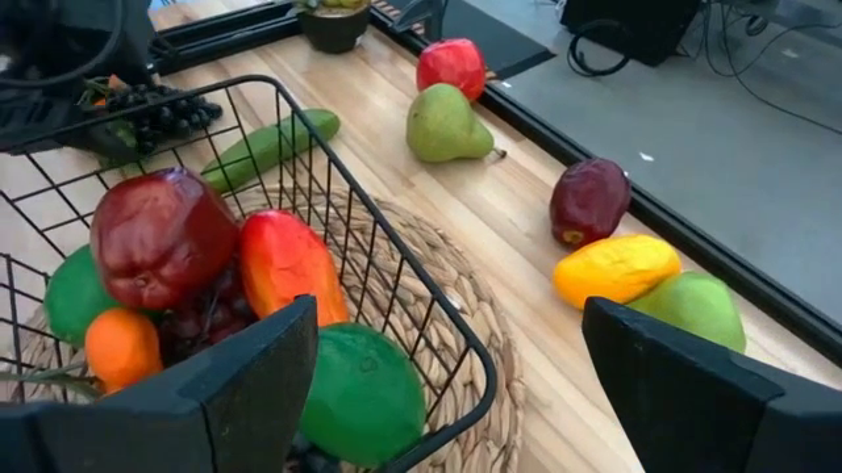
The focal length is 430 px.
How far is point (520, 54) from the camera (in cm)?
216.9
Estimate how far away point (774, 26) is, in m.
2.431
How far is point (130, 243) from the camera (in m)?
0.228
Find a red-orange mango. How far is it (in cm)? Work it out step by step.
Pixel: (291, 268)
Edge pixels: (242, 282), (333, 259)
Size in pixels = sqrt((333 - 242)^2 + (282 - 259)^2) = 94 px
Real size ≈ 6.0 cm
Distance = focal length * real size / size in pixels = 430 * 6.0 / 94 = 27.4 cm
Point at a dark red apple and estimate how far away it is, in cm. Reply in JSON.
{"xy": [162, 237], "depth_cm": 23.4}
